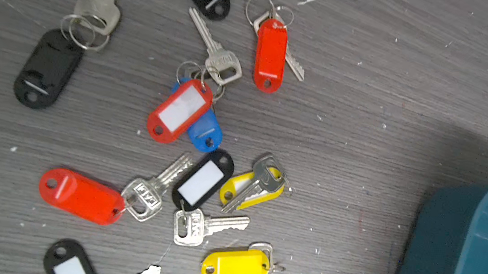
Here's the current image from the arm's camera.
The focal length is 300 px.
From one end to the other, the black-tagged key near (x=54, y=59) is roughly 2 inches.
